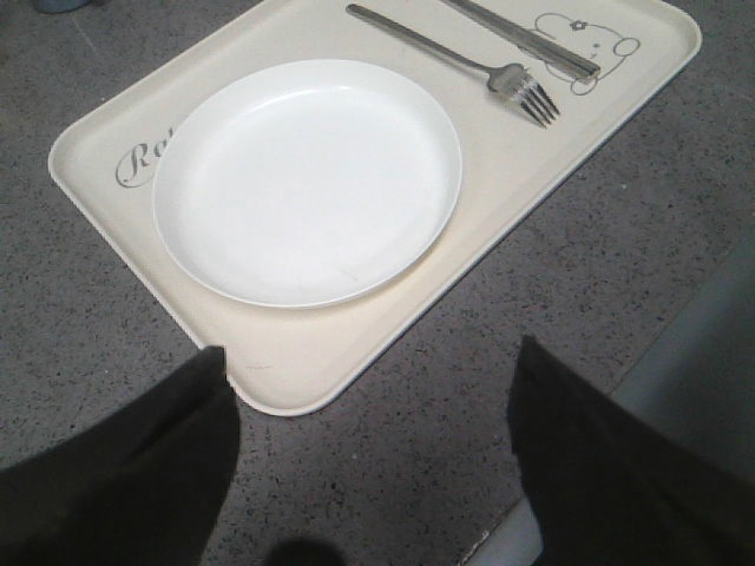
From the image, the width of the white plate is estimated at 0.19 m.
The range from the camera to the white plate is 0.36 m.
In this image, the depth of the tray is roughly 0.31 m.
